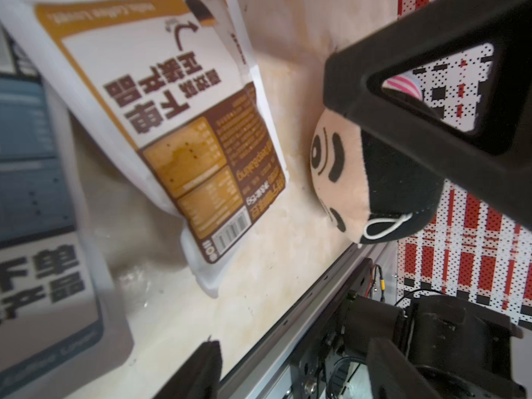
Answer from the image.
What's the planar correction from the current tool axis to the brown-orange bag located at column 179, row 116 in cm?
Approximately 4.3 centimeters to the left and 7.5 centimeters up.
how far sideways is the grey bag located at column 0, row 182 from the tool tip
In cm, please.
7.6 centimeters to the left, more or less.
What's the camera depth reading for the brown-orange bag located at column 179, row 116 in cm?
Roughly 9.4 centimeters.
